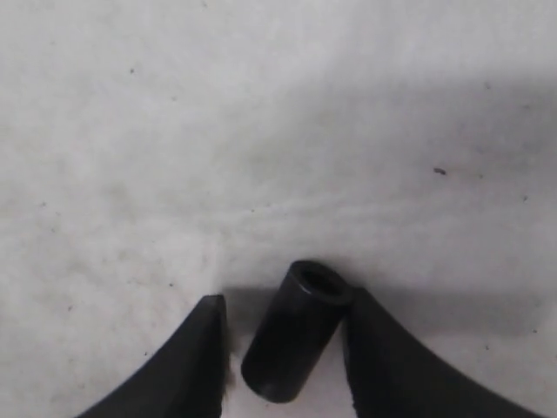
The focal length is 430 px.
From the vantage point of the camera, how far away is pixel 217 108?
114 mm

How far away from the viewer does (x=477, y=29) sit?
10.2cm

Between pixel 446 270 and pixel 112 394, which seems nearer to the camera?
pixel 112 394

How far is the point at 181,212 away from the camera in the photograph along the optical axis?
12.3 cm

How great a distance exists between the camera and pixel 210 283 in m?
0.129

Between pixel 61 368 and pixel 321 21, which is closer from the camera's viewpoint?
pixel 321 21

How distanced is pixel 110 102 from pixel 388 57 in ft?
0.243

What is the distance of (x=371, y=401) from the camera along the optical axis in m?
0.093

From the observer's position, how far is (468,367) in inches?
5.01

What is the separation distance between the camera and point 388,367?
0.257ft

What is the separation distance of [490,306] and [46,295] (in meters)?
0.134

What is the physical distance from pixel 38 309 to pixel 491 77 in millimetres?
148

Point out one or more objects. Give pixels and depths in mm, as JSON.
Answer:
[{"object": "short black cylindrical sleeve", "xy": [296, 331], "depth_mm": 109}]

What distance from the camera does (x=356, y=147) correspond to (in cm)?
11.3

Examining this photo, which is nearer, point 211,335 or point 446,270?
point 211,335

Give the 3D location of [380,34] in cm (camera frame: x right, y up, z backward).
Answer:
(2.4, 3.8, -10.5)

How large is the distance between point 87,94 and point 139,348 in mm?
80

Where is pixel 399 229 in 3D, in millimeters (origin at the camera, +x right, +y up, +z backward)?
(32, -11, -118)
